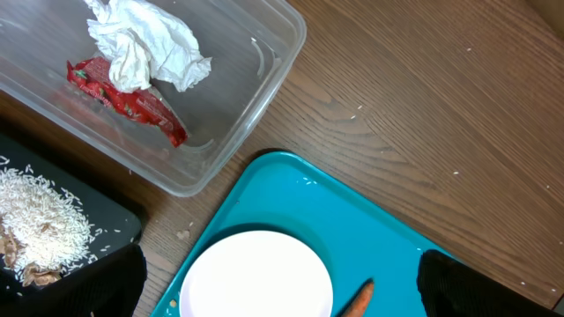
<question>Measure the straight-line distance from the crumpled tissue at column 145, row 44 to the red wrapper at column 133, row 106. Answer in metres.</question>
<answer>0.062 metres.</answer>
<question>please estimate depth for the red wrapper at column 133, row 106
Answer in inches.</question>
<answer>11.5 inches.</answer>
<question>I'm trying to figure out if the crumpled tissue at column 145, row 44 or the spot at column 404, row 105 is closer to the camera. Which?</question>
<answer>The crumpled tissue at column 145, row 44.</answer>
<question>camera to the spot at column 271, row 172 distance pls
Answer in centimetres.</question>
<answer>35.2 centimetres.</answer>
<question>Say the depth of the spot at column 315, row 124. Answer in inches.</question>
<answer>14.0 inches.</answer>
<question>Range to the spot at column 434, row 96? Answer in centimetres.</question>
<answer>36.8 centimetres.</answer>
